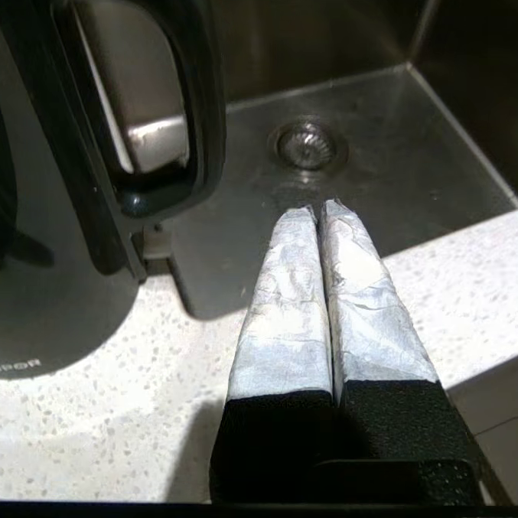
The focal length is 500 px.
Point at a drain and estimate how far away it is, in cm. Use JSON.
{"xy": [310, 148], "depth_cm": 72.2}
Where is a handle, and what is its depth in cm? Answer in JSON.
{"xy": [157, 193], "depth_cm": 26.8}
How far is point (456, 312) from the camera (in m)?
0.355
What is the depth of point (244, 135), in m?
0.720
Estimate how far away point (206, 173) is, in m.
0.248
